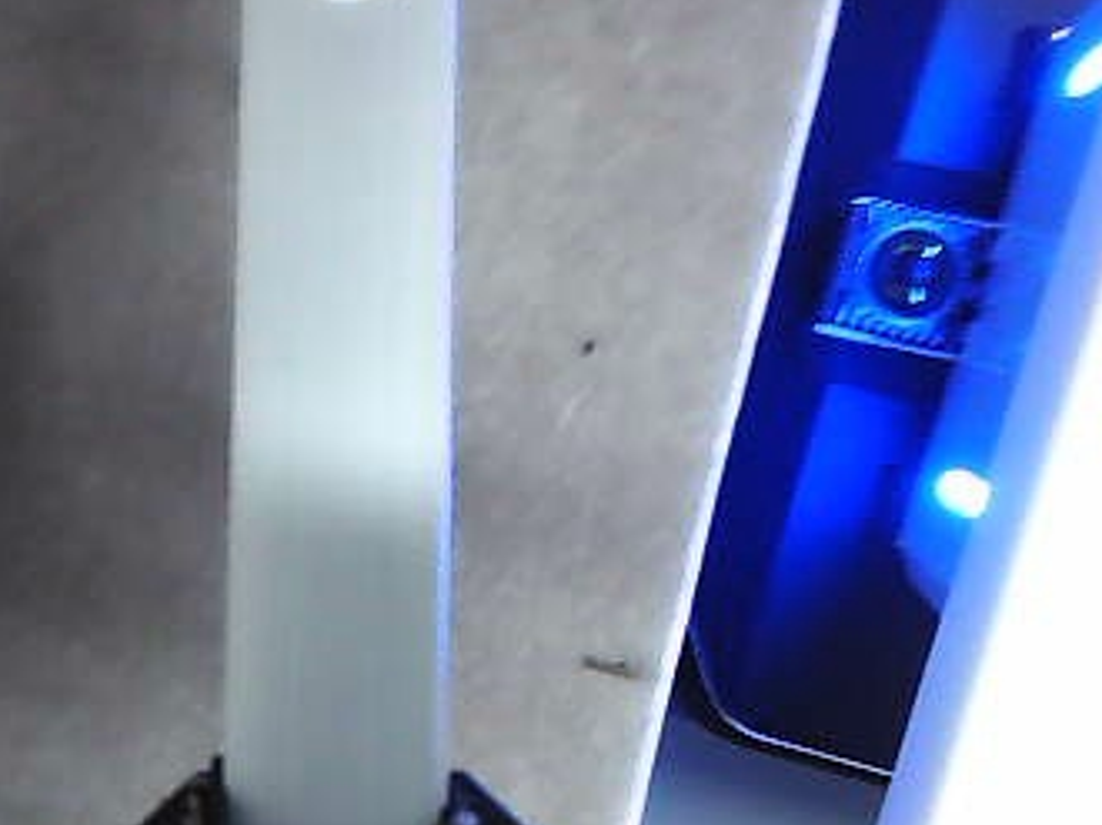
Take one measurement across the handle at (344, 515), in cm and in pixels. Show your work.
Physical size ≈ 1.7 cm
Edge pixels: (231, 512), (448, 518)
Apparent size = √((448 - 231)² + (518 - 512)²) = 217 px
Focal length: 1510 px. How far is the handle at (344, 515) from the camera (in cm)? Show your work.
Distance = focal length × physical size / apparent size = 1510 × 1.7 / 217 = 11.8 cm
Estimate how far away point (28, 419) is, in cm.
23.0
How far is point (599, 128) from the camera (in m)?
0.216
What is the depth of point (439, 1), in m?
0.117
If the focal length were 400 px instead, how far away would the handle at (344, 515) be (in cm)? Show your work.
Distance = focal length × physical size / apparent size = 400 × 1.7 / 217 = 3.1 cm
